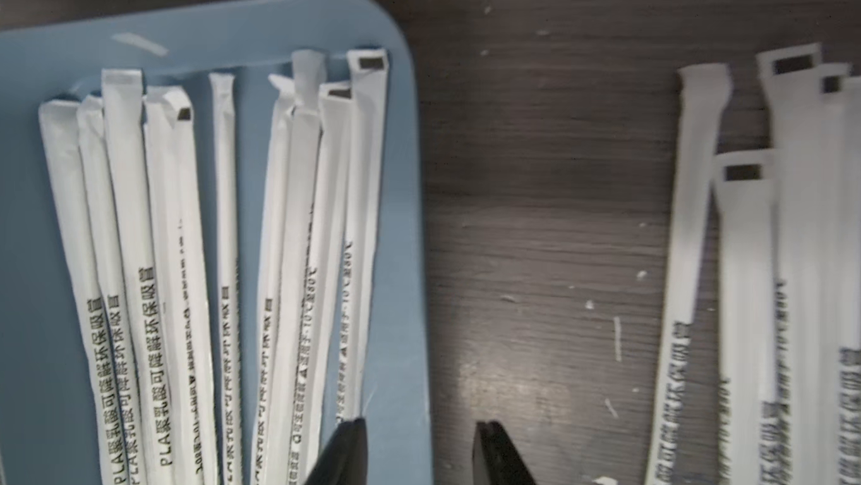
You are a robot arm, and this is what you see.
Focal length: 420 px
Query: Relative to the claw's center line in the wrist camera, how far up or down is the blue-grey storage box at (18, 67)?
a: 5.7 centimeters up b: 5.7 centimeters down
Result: a
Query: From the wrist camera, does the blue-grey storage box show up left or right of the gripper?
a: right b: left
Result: b
